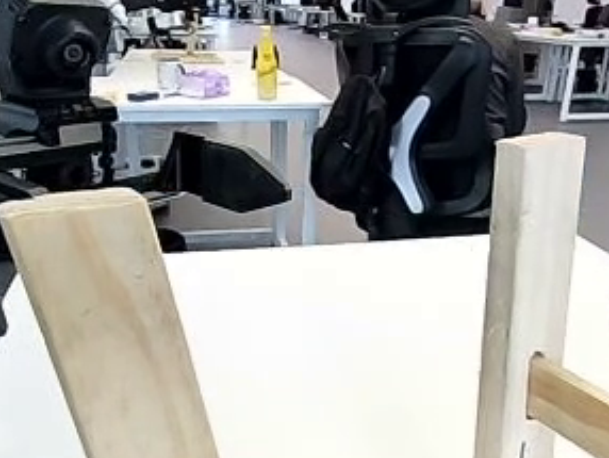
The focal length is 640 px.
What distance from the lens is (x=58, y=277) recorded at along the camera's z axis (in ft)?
0.475

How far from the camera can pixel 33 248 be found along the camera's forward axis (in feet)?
0.469

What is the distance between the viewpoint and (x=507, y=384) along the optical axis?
25.1 cm

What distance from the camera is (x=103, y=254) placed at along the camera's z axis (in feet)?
0.487

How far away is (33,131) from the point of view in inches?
10.48

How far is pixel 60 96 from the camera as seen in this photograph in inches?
10.78

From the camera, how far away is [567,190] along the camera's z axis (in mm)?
237

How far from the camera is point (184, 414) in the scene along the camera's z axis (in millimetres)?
160

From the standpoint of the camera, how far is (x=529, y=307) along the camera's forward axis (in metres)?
0.241
